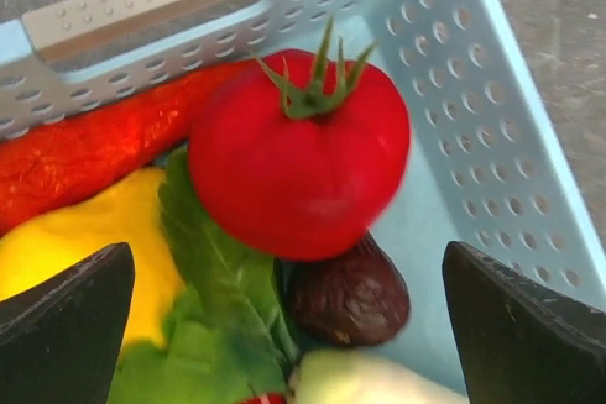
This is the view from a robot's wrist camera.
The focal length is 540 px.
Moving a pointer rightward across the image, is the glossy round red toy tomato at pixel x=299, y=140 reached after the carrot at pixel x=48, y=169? Yes
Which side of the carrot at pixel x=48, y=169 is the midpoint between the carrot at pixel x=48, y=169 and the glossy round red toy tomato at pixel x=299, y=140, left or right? Right
